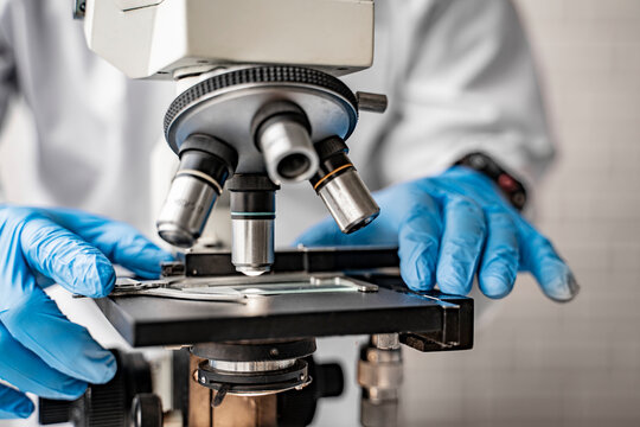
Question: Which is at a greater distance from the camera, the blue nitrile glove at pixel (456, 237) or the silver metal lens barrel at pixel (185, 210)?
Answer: the blue nitrile glove

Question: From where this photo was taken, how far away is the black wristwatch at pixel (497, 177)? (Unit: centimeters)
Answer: about 68cm

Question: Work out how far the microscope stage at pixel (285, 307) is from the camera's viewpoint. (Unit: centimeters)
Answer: about 45cm

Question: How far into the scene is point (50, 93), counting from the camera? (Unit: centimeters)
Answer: about 75cm

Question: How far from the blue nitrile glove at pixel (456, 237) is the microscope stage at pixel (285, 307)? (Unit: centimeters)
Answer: about 14cm

